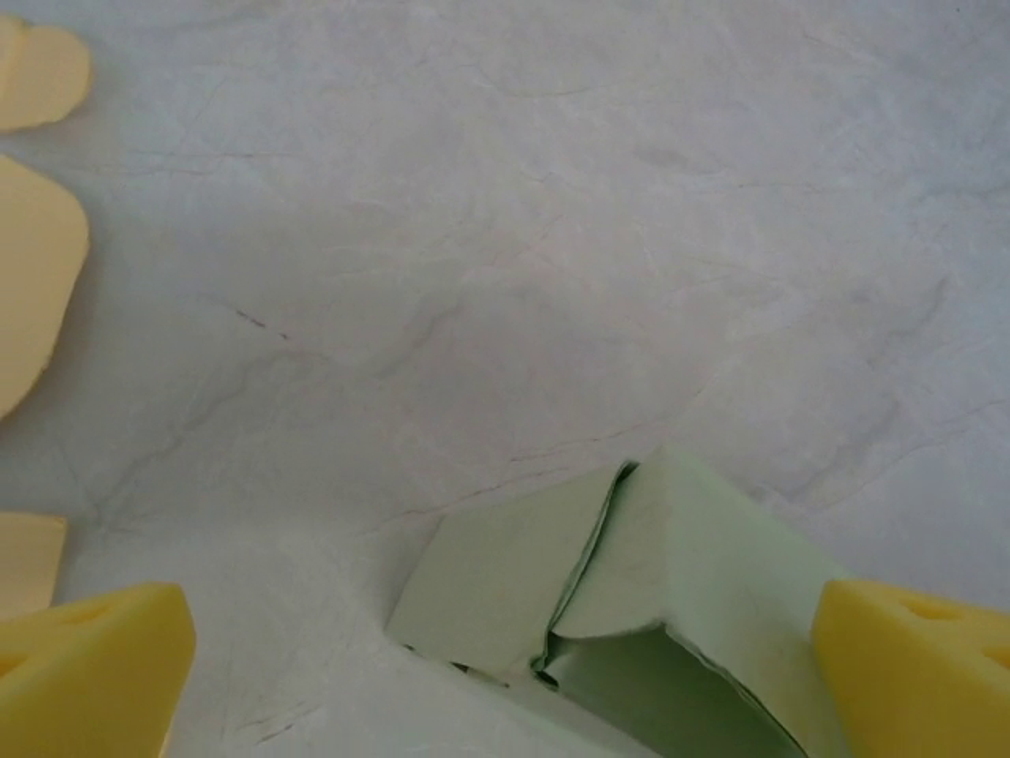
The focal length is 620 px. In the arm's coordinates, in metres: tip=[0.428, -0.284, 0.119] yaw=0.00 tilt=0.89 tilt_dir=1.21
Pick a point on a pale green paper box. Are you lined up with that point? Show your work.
Pale green paper box: pixel (633, 591)
Where the gripper would land if lowered straight down: (365, 617)
Gap right in the image ≈ 0.015 m
Gap up in the image ≈ 0.003 m
Image right, in the arm's axes = (cos(yaw), sin(yaw)) = (cos(0.00), sin(0.00)) = (1.000, 0.000)
Image up, in the arm's axes = (-sin(yaw), cos(yaw)) = (0.000, 1.000)
Move = gap right × image right + gap up × image up = 0.015 × (1.000, 0.000) + 0.003 × (0.000, 1.000) = (0.015, 0.003) m
Target = tip + move = (0.428, -0.284) + (0.015, 0.003) = (0.443, -0.281) m
Length of the move = √(0.015² + 0.003²) = 0.015 m
Lined up (within 0.02 m)? 0.015 < 0.02, so yes
